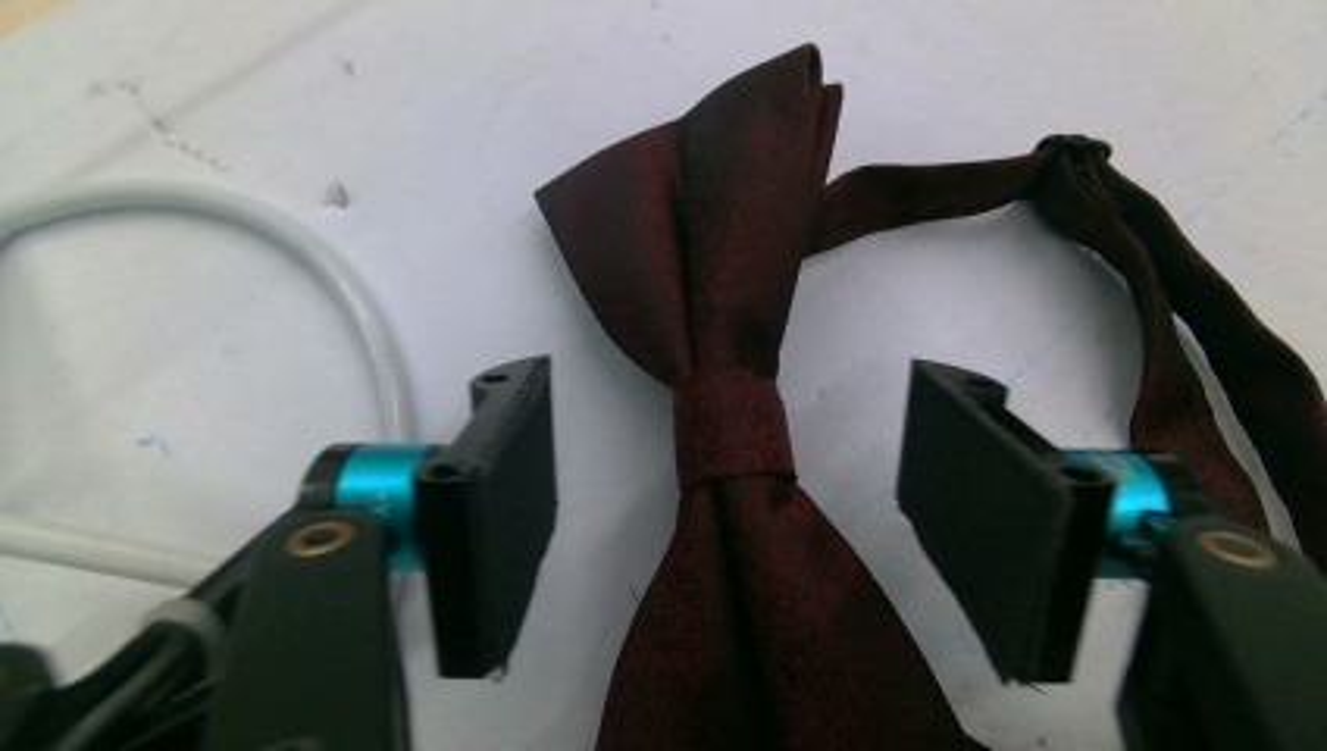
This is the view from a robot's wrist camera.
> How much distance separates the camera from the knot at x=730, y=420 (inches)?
3.3 inches
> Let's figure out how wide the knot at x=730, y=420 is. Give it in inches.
0.5 inches
